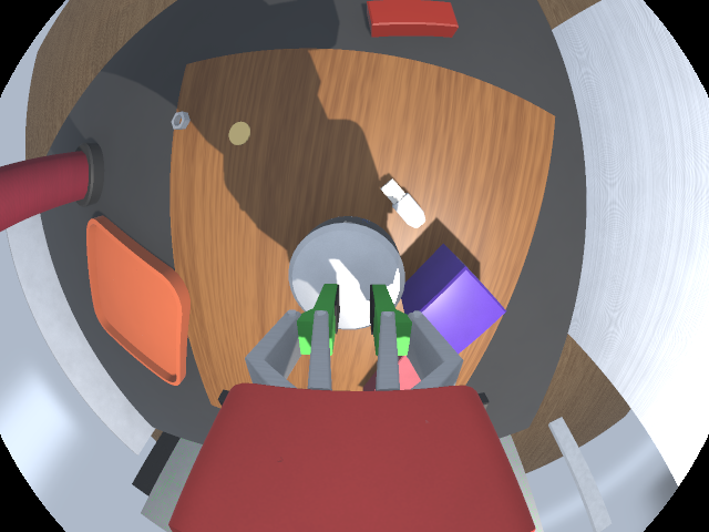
EE-frame vertical error the block at (411, 18) = up by 21 centimetres
gap fingertips the point at (250, 195) = 12 centimetres
fingertips to the nut at (177, 120) along approach axis = 5 centimetres
the plug at (404, 204) vertical displacement from fingertip boresight, wrist camera = up by 6 centimetres
the coin at (239, 133) separation from fingertips = 16 centimetres
the tray at (139, 299) distance from fingertips = 30 centimetres
depth of the can at (348, 266) = 17 centimetres
